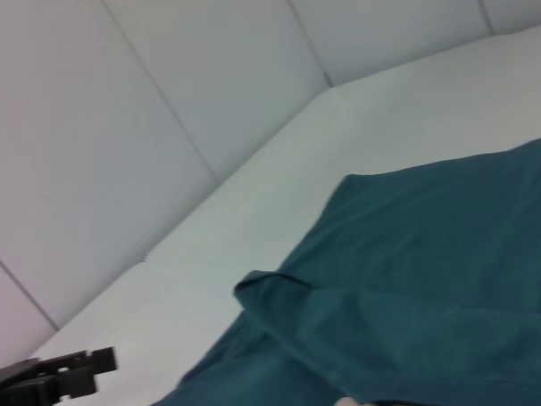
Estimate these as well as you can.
I need the actual distance from pixel 310,28 to pixel 295,350, not the on-screen one. Report lengths in centimetres. The distance separating pixel 310,28 and pixel 295,350 is roughly 84.3 cm.
How far are pixel 341,63 and pixel 321,72 from each other, in centimetres? The real-world distance between pixel 341,63 and pixel 321,72 is approximately 6.1 cm.
camera distance: pixel 310,28 less than pixel 219,363? No
Where along the depth axis is pixel 81,335, counting from the camera, in centimetres? Pixel 81,335 is at a depth of 75.8 cm.
Please report the distance between the lens and pixel 350,125. Report lengths in centimetres. Pixel 350,125 has a depth from the camera of 91.2 cm.
Camera-to-pixel 341,63 range, in centimetres? The camera sees pixel 341,63 at a depth of 115.6 cm.
